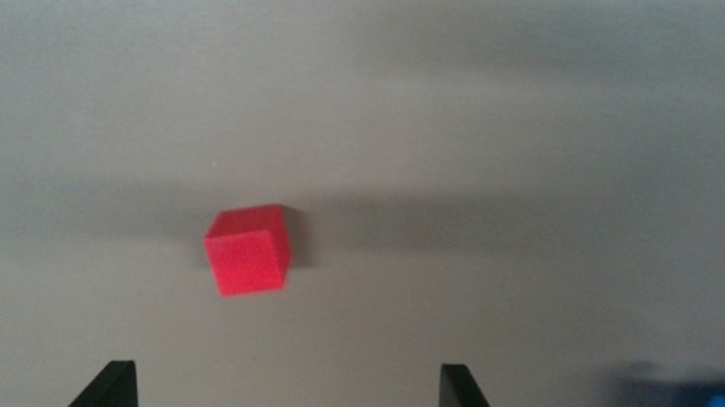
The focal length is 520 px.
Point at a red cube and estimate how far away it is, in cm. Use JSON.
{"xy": [247, 249], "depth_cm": 25.1}
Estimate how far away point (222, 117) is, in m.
0.263
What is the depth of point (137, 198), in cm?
28.3
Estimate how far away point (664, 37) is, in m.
0.232
